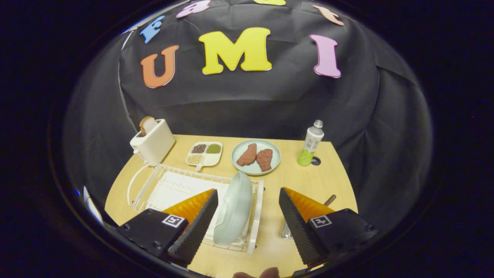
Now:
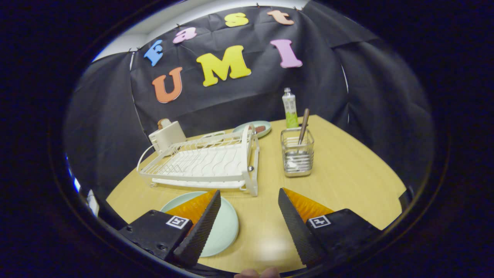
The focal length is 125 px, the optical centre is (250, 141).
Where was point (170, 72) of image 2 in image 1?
[163, 51]
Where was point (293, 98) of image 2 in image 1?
[320, 137]
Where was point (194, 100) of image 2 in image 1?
[188, 90]
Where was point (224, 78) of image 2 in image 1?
[232, 67]
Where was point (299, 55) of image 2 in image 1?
[340, 63]
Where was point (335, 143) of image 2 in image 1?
[334, 204]
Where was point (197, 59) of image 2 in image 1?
[201, 37]
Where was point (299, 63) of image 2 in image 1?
[337, 74]
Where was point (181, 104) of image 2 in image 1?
[172, 91]
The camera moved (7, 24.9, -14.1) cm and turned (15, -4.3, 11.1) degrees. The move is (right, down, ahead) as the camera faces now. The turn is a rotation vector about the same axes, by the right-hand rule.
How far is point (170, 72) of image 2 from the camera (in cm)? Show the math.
Match in image 1: (163, 51)
Lens distortion: too large to triangulate
Depth ≈ 66.2 cm
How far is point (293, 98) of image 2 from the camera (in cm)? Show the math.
Match in image 1: (320, 137)
Lens distortion: too large to triangulate
Depth ≈ 49.1 cm
